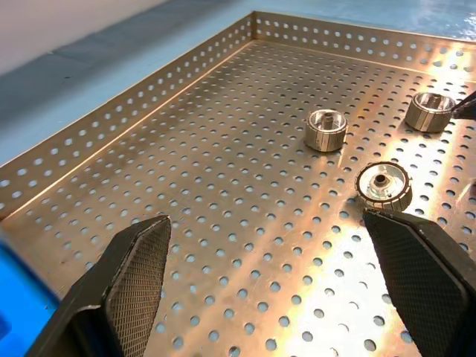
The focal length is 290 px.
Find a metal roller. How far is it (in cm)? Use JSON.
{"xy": [326, 124], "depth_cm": 26.6}
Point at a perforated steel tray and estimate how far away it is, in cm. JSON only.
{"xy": [273, 271], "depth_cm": 19.9}
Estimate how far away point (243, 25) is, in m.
0.41
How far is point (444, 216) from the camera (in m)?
0.22
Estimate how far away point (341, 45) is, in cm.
36.9
